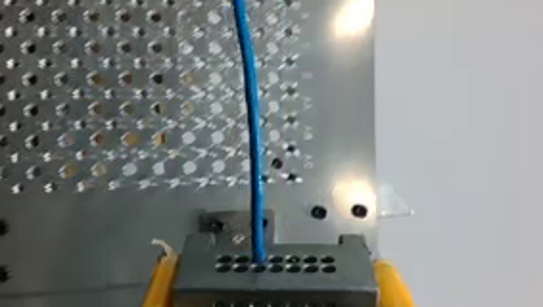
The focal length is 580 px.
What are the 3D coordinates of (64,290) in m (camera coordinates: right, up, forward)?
(-0.137, -0.091, 0.378)

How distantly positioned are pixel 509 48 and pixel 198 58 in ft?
0.739

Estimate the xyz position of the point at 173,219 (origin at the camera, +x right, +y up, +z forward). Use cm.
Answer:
(-6.6, -4.5, 38.9)

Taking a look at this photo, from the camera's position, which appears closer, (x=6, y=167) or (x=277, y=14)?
(x=6, y=167)

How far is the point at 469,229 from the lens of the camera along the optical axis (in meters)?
0.426

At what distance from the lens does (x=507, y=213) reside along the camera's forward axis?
42.8 centimetres

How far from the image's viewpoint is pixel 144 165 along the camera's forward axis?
387mm

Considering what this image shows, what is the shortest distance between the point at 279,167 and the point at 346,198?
0.053 metres

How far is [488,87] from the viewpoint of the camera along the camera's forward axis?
0.426 metres

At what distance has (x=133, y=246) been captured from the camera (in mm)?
385

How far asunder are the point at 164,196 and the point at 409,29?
20.9cm

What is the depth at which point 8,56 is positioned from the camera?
377 millimetres

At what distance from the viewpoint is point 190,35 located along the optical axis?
39.4cm

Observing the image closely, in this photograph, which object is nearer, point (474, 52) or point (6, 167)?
point (6, 167)

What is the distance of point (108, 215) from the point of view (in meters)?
0.383

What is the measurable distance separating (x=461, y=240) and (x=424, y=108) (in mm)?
101
